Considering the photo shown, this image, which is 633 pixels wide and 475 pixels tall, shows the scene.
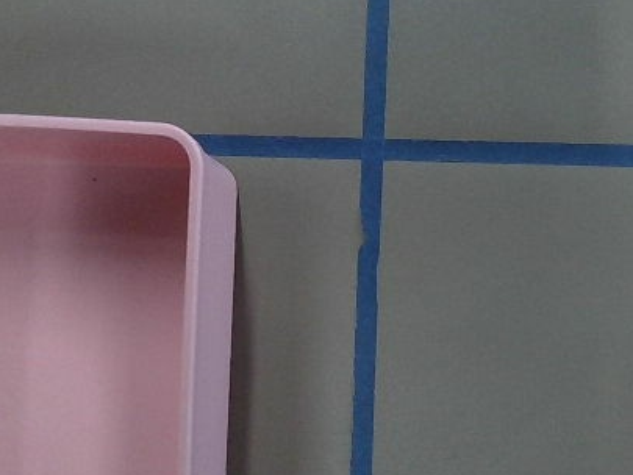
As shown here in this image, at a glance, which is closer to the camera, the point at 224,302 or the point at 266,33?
the point at 224,302

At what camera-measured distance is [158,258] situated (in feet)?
1.135

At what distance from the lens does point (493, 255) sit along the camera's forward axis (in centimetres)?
33.5

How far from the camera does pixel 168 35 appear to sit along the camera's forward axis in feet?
1.121

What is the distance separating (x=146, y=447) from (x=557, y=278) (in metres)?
0.209

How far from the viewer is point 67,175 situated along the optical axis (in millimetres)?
348

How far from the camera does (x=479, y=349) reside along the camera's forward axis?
0.338 meters

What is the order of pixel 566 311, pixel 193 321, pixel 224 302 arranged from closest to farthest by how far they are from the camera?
pixel 193 321, pixel 224 302, pixel 566 311

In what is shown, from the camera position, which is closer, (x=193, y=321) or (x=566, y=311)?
(x=193, y=321)

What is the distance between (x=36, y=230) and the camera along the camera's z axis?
350 mm

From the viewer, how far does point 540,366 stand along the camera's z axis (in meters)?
0.336

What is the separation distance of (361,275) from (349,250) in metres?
0.013

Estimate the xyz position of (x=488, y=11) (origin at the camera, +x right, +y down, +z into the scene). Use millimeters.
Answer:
(80, -105, 329)

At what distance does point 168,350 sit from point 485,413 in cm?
15.1

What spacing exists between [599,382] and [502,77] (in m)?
0.147

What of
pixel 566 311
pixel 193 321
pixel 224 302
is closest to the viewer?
pixel 193 321

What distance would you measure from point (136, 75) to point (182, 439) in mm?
181

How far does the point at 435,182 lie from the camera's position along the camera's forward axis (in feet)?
1.099

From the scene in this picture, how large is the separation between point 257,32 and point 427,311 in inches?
6.08

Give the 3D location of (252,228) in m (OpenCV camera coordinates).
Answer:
(-0.030, -0.004, 0.343)

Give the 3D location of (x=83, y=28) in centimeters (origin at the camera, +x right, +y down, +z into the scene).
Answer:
(-11.3, -10.1, 34.5)

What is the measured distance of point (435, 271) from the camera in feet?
1.107
